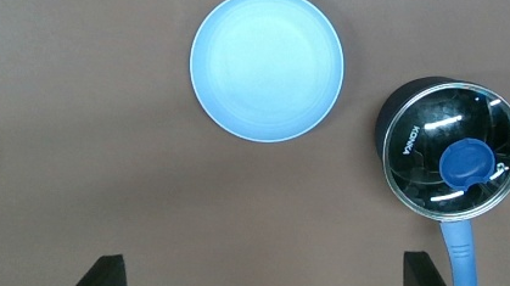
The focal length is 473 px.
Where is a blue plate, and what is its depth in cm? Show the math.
Location: (267, 64)
Edge pixels: (189, 66), (343, 66)
Span in pixels = 343 - 189 = 154 px
Real span: about 20.2 cm
Depth = focal length * real span / span in pixels = 473 * 20.2 / 154 = 62.0 cm
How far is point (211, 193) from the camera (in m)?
0.660
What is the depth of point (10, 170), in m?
0.654
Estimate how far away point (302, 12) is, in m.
0.613
